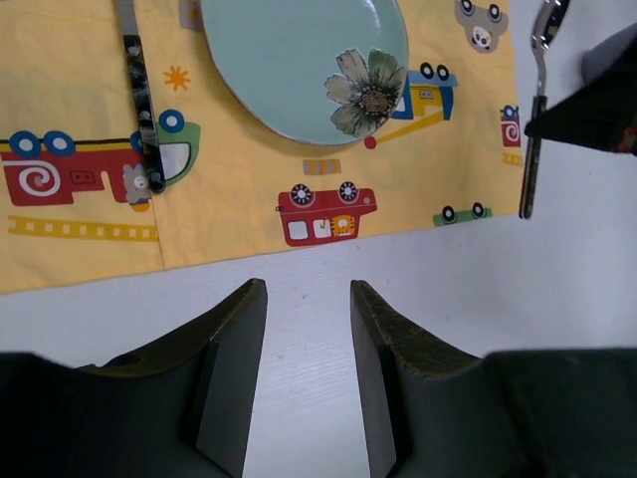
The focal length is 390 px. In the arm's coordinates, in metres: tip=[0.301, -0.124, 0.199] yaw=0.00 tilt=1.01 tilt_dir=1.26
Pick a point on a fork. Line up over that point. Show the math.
Fork: pixel (140, 100)
Where the gripper would land: (215, 274)
Offset right in the picture ≈ -0.058 m
Offset up in the picture ≈ 0.129 m
Picture right, in the arm's axes = (cos(yaw), sin(yaw)) = (cos(0.00), sin(0.00)) = (1.000, 0.000)
Picture up, in the arm's axes = (-sin(yaw), cos(yaw)) = (0.000, 1.000)
Move = offset right · picture right + offset up · picture up = -0.058 · (1.000, 0.000) + 0.129 · (0.000, 1.000) = (-0.058, 0.129) m
Target = tip + move = (0.301, -0.124) + (-0.058, 0.129) = (0.243, 0.005) m
Length of the move = √((-0.058)² + 0.129²) = 0.141 m
Lined up before moving (within 0.02 m)? 0.141 ≥ 0.02, so no
